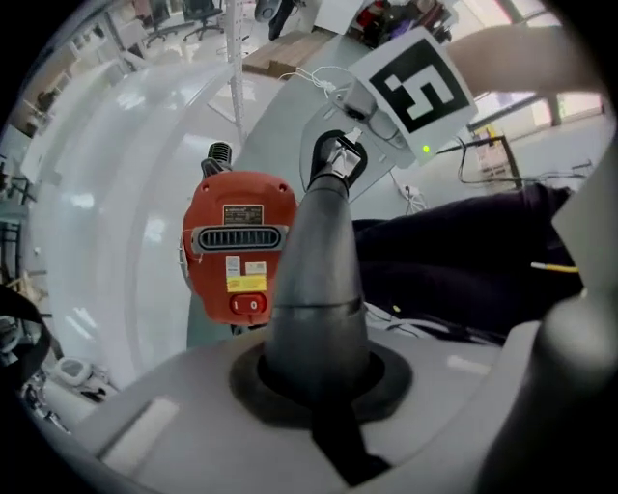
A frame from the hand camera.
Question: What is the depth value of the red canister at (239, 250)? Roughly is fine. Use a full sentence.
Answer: Seen from the camera, the red canister at (239, 250) lies at a depth of 167mm.

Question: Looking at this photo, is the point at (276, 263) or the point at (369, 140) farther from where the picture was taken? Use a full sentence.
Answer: Of the point at (276, 263) and the point at (369, 140), the one sitting further away is the point at (276, 263).

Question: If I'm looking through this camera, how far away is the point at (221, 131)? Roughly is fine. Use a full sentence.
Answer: The picture puts the point at (221, 131) at a depth of 671mm.

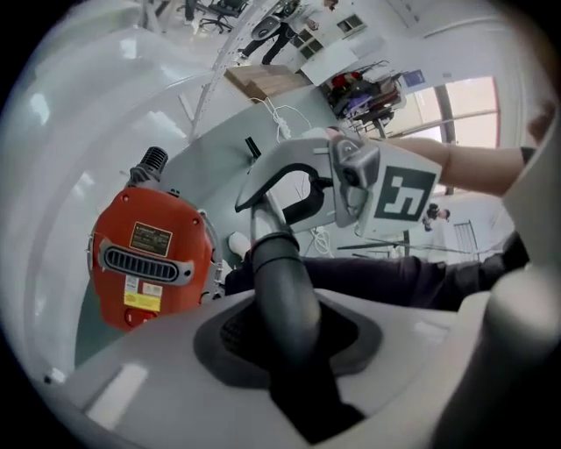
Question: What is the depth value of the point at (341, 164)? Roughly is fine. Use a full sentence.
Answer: Seen from the camera, the point at (341, 164) lies at a depth of 100mm.

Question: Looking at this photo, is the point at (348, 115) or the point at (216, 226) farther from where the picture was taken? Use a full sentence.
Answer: Of the point at (348, 115) and the point at (216, 226), the one sitting further away is the point at (348, 115).

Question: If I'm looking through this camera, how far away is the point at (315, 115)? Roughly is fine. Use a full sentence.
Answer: The picture puts the point at (315, 115) at a depth of 1584mm.

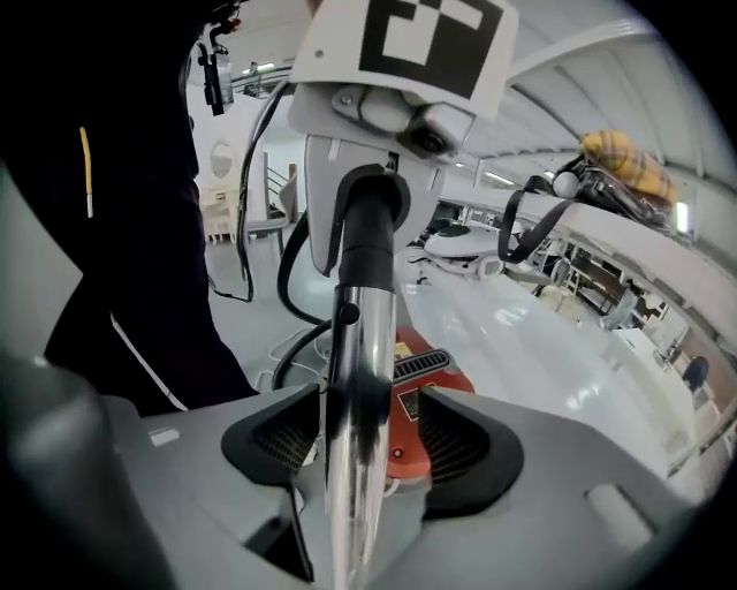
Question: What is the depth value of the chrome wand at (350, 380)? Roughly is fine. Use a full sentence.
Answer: Seen from the camera, the chrome wand at (350, 380) lies at a depth of 92mm.

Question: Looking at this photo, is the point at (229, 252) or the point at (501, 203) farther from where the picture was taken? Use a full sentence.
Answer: Of the point at (229, 252) and the point at (501, 203), the one sitting further away is the point at (229, 252).

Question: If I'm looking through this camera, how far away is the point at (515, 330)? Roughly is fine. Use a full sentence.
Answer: The picture puts the point at (515, 330) at a depth of 486mm.

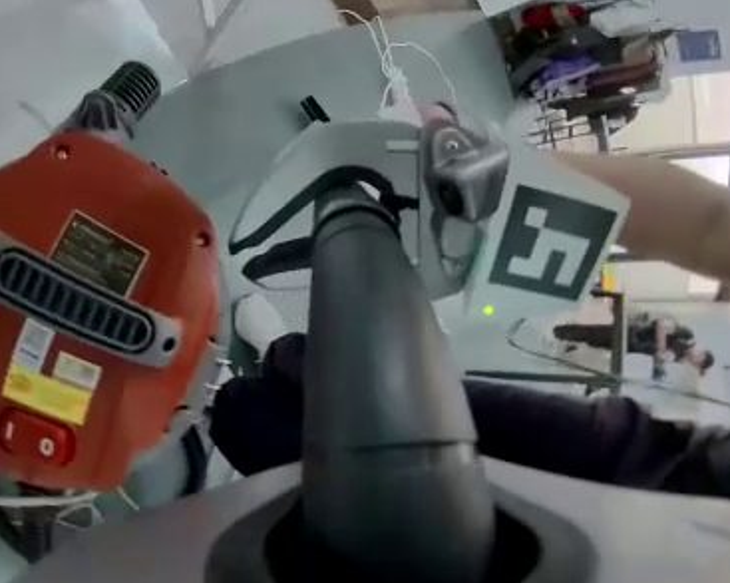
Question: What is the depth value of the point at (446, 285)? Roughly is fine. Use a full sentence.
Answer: Seen from the camera, the point at (446, 285) lies at a depth of 178mm.

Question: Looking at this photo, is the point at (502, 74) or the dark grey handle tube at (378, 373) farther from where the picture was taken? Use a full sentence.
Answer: Of the point at (502, 74) and the dark grey handle tube at (378, 373), the one sitting further away is the point at (502, 74).

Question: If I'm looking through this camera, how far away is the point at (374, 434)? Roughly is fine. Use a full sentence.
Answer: The picture puts the point at (374, 434) at a depth of 67mm.

